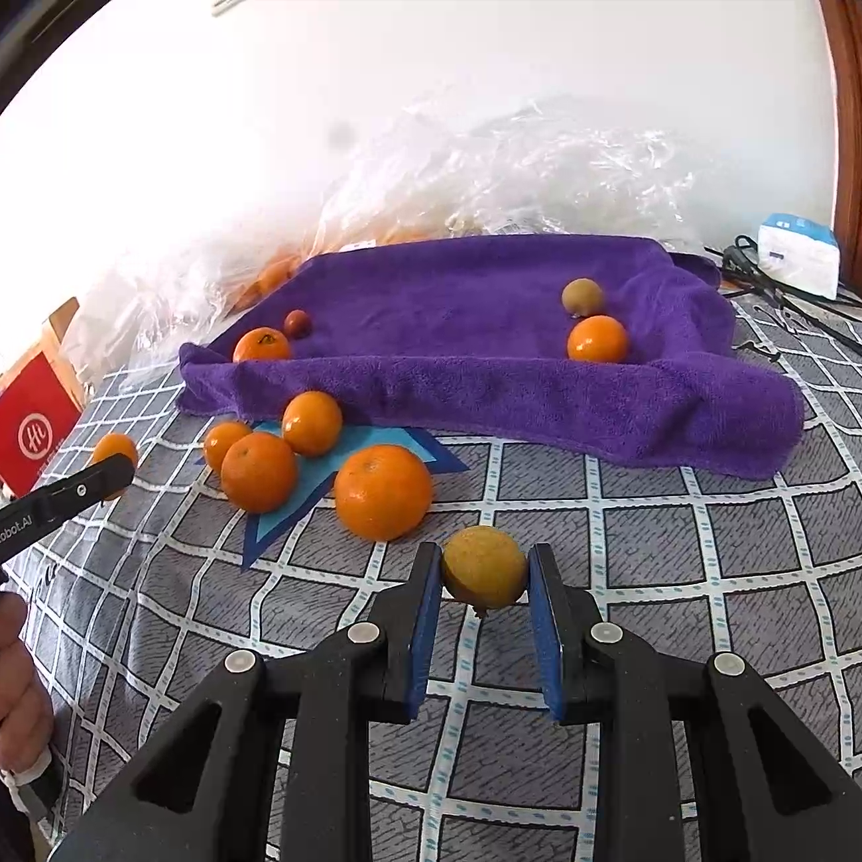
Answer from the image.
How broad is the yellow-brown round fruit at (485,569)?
0.9 in
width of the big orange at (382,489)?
1.5 in
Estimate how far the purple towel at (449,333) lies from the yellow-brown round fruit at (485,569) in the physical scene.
7.7 in
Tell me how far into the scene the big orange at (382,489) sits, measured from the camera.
5.8 in
